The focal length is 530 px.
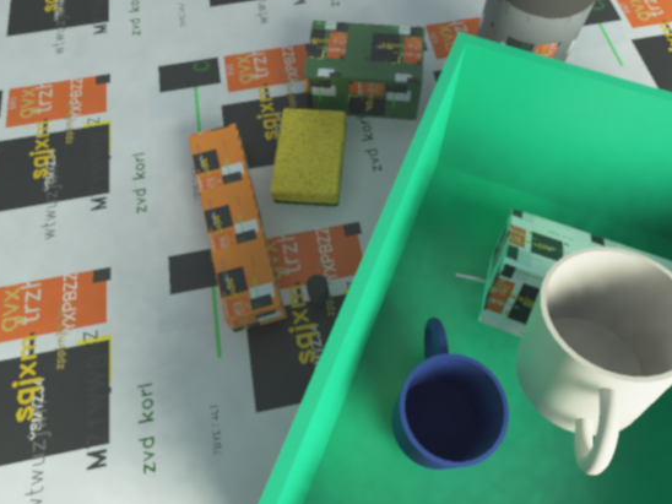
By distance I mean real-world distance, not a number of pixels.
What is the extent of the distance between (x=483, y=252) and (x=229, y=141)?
26.8 cm

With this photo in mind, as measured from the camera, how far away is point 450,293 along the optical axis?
483mm

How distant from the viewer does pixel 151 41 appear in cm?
62.1

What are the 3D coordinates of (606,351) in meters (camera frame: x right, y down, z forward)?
(0.190, 0.069, 0.364)

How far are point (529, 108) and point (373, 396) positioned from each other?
271 millimetres

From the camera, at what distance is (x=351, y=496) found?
42.3 cm

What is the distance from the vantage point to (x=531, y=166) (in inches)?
18.86

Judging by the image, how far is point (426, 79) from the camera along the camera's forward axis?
0.58 m

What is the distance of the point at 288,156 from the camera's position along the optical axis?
0.52 m

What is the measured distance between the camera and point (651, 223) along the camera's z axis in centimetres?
48.3

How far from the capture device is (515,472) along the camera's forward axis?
0.42m

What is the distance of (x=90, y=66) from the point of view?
23.97 inches

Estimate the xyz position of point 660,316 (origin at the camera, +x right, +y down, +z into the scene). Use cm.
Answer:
(20.2, 4.0, 32.1)

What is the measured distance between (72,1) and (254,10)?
225 millimetres

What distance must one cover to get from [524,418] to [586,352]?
101 mm

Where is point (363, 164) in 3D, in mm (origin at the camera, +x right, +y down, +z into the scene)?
(29, -91, 543)
